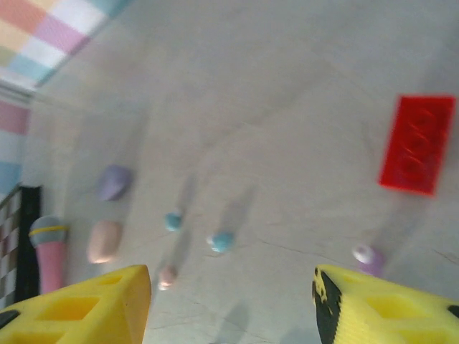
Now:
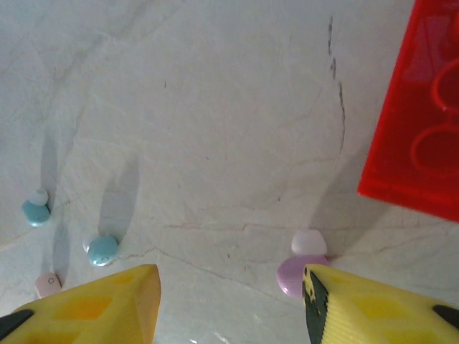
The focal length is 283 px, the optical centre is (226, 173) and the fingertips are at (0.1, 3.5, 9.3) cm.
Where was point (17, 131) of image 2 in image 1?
[168, 173]
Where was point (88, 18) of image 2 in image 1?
[235, 115]
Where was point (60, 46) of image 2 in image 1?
[213, 127]
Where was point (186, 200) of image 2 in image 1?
[284, 207]
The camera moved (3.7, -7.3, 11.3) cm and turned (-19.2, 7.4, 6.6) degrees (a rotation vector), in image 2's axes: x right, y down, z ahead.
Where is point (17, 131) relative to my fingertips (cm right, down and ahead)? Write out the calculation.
Match in image 1: (168, 173)
Lens distortion: small
With the camera's turn undone = (168, 173) rotated by (19.2, -7.4, -6.6) degrees = (119, 82)
Parallax in x = 119 - 17 = 102 px
Pixels from centre = 119 - 226 = -107 px
Depth = (focal length × move right - pixels from centre × move ahead) / parallax = (283 × 3.7 - (-107) × 11.3) / 102 = (1047.1 - (-1209.1)) / 102 = 2256.2 / 102 = 22.1 cm
Right of the camera ≈ -16.5 cm
Down from the camera ≈ -3.3 cm
From the fingertips = (right, down, depth) - fingertips = (-16.5, -3.3, 22.1) - (0.1, 3.5, 9.3) = (-16.6, -6.8, 12.8) cm
Between the fingers? no
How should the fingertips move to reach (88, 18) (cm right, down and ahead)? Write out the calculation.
Match in image 1: (235, 115)
Lens distortion: small
With the camera's turn undone = (235, 115) rotated by (19.2, -7.4, -6.6) degrees = (183, 5)
Parallax in x = 183 - 88 = 95 px
Pixels from centre = 183 - 226 = -43 px
Depth = (focal length × move right - pixels from centre × move ahead) / parallax = (283 × 3.7 - (-43) × 11.3) / 95 = (1047.1 - (-485.9)) / 95 = 1533 / 95 = 16.1 cm
Right of the camera = (x - centre x) × depth / focal length = (88 - 226) × 16.1 / 283 = -7.9 cm
Down from the camera = (y - centre y) × depth / focal length = (18 - 173) × 16.1 / 283 = -8.8 cm
From the fingertips = (right, down, depth) - fingertips = (-7.9, -8.8, 16.1) - (0.1, 3.5, 9.3) = (-8.0, -12.3, 6.8) cm
Between the fingers? no
